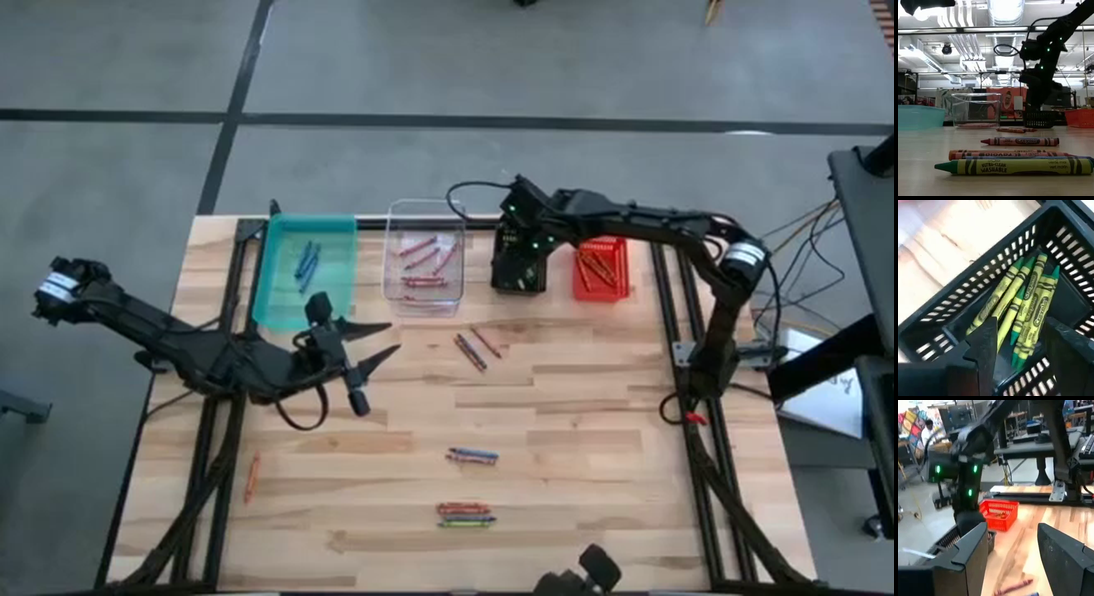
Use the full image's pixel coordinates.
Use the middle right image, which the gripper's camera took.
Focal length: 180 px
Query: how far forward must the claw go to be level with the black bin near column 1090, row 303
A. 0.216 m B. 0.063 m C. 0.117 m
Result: B
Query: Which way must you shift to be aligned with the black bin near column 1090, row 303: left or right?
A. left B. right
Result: B
